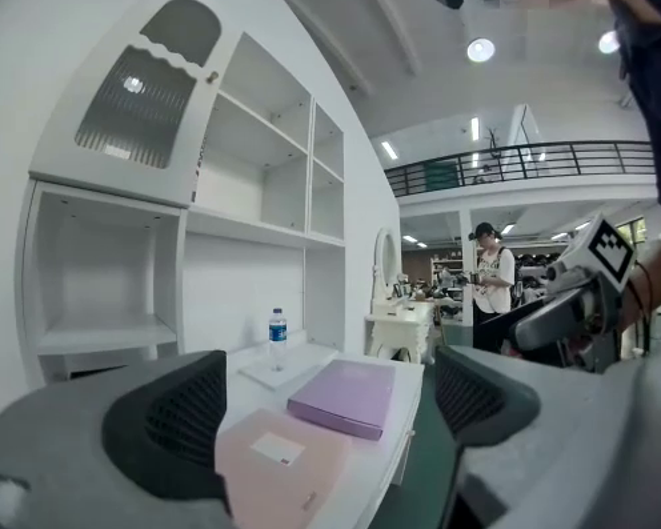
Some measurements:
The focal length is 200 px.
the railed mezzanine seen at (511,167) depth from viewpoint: 123.0in
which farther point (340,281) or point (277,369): point (340,281)
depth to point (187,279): 23.1in
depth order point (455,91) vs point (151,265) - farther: point (455,91)
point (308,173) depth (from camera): 27.3in
